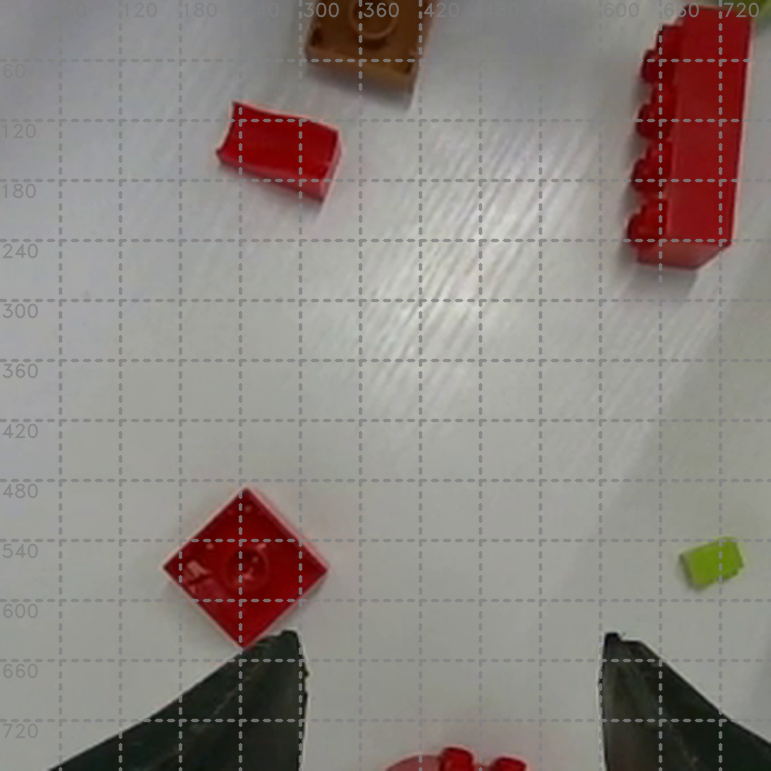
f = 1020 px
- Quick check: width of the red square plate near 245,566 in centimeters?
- roughly 3.3 cm
